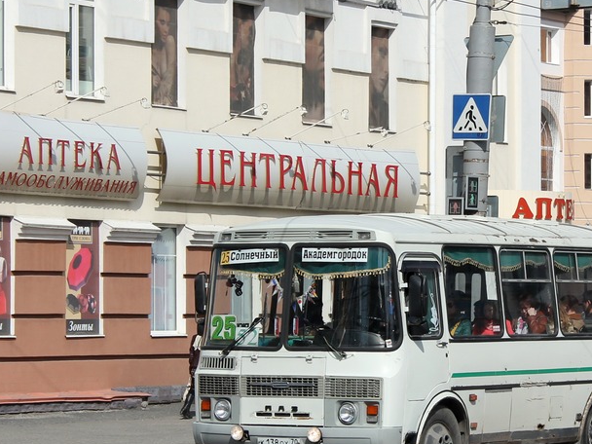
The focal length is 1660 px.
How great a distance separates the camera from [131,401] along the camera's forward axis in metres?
26.7

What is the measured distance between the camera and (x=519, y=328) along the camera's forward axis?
54.4ft

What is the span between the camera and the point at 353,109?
31.4 m

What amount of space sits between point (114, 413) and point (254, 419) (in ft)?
36.0

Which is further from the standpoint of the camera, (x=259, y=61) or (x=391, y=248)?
(x=259, y=61)

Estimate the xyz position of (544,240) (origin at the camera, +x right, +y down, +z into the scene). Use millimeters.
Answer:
(2573, 198, 17088)

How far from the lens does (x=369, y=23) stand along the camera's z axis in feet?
104

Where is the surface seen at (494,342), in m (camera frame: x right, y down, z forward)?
(1.93, 1.17, 16.15)

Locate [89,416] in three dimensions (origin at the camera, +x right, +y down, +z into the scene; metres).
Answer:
(-3.09, 2.91, 25.22)

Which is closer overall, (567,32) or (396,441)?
(396,441)

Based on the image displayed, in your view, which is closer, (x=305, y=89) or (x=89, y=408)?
(x=89, y=408)

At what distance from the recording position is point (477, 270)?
1613 cm

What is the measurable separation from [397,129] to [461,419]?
56.3ft

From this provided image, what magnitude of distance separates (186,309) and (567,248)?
12.3 meters

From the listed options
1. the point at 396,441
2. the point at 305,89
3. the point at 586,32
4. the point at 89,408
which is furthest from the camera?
the point at 586,32

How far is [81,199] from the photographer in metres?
26.7

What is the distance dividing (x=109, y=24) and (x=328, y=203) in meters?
5.79

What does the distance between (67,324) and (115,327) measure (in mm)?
1035

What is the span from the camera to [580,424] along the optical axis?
17.3 metres

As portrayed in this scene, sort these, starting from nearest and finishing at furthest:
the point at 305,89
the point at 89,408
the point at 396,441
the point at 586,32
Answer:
the point at 396,441 → the point at 89,408 → the point at 305,89 → the point at 586,32

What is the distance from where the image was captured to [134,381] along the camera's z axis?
27545mm

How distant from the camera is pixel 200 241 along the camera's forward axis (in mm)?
28645

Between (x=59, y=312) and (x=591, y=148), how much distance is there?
4055 centimetres
